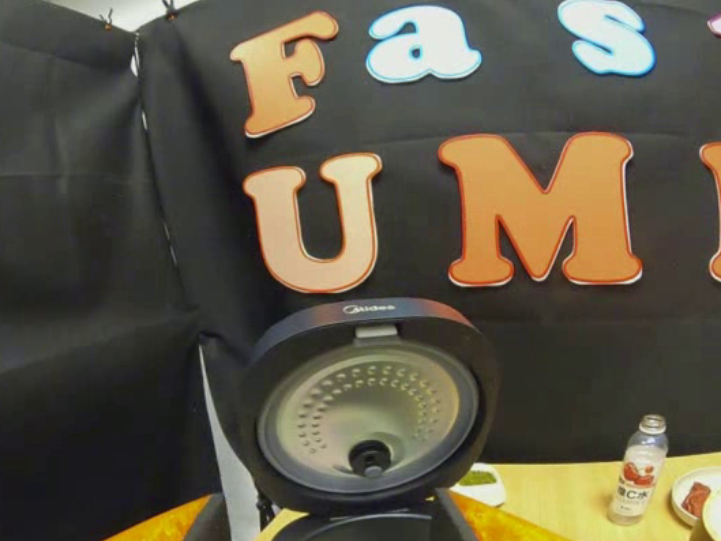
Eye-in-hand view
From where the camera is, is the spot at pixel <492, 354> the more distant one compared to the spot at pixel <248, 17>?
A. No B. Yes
A
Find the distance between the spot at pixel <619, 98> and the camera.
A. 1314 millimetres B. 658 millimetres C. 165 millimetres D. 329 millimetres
B
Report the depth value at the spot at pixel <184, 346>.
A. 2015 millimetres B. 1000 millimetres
B
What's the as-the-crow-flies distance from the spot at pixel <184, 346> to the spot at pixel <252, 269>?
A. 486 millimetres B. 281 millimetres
B
